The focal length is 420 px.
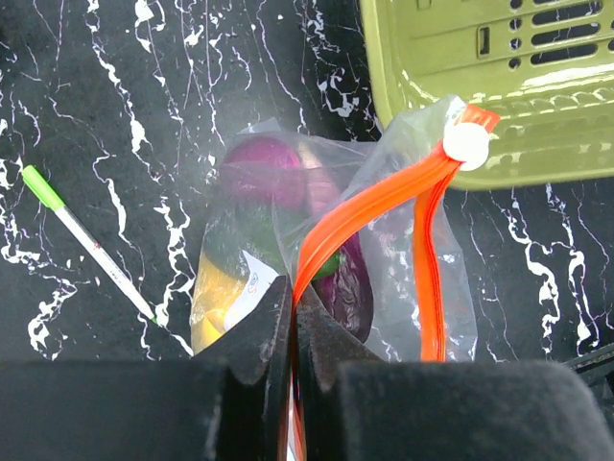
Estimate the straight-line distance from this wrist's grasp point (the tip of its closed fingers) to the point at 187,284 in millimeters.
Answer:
247

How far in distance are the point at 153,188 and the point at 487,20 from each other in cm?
30.9

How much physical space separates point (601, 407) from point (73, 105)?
0.599 m

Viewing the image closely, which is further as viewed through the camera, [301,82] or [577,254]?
[577,254]

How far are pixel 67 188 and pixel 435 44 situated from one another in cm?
33.3

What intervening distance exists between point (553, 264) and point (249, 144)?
329mm

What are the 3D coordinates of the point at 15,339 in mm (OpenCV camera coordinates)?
(-252, 94, 349)

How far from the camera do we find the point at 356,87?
39.2 cm

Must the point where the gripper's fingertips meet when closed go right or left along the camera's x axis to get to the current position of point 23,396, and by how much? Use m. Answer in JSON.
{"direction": "left", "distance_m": 0.018}

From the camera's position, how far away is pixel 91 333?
14.14 inches

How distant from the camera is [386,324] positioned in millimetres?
401

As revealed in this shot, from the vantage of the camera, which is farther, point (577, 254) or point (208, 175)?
point (577, 254)

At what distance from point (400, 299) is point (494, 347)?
0.114 m

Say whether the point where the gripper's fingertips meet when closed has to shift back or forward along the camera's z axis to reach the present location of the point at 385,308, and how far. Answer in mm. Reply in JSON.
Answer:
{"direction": "forward", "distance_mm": 252}

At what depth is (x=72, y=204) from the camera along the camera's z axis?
1.164 feet

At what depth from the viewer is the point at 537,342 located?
1.403ft

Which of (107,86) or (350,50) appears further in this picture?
(350,50)

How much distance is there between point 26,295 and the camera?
350mm

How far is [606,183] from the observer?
0.436 meters

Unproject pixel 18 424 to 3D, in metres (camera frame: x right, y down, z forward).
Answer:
(-0.022, 0.015, 0.030)

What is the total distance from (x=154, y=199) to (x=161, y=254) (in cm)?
5.0

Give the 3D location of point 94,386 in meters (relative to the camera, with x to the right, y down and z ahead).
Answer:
(-0.017, 0.012, 0.032)

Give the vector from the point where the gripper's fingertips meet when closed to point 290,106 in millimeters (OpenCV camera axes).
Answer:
(-11, -135, 234)

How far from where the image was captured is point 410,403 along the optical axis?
0.032 m

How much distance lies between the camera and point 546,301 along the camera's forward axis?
428mm
